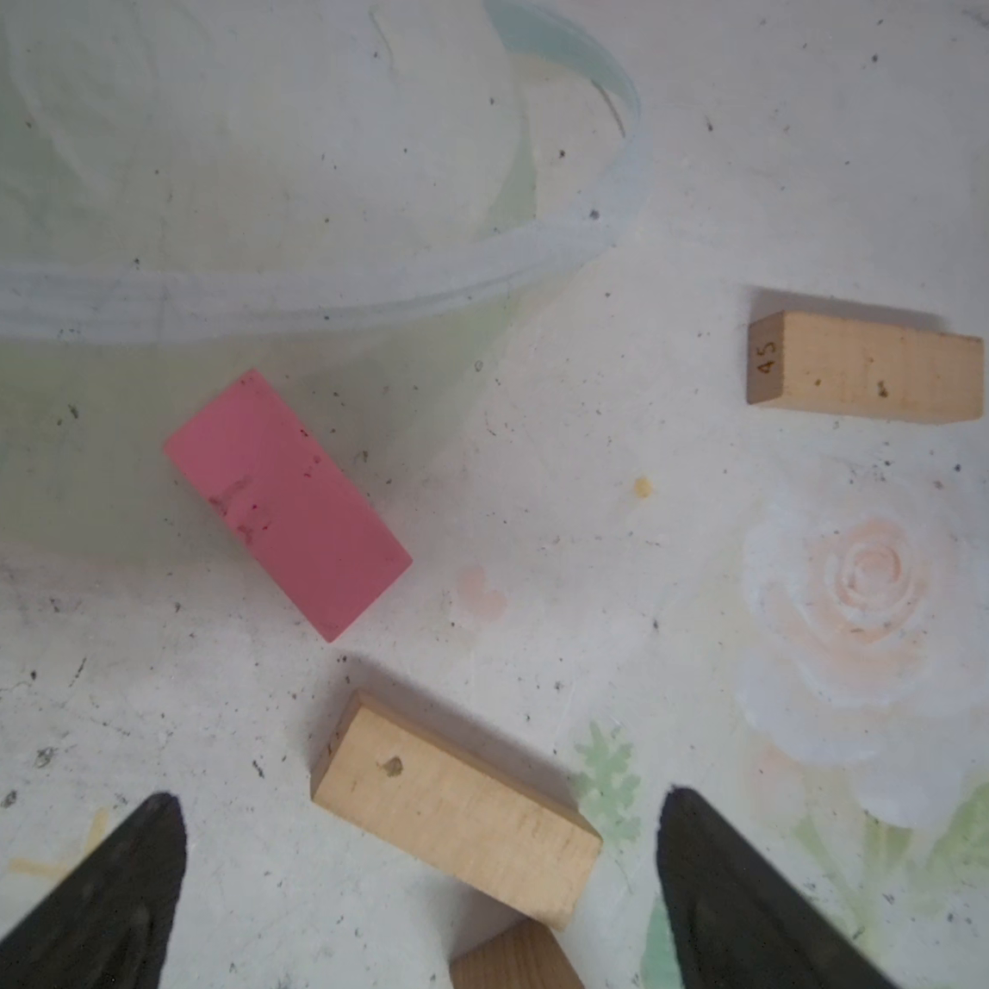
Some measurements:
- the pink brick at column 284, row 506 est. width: 3 centimeters
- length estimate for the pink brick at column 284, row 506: 6 centimeters
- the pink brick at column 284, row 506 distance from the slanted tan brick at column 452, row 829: 9 centimeters
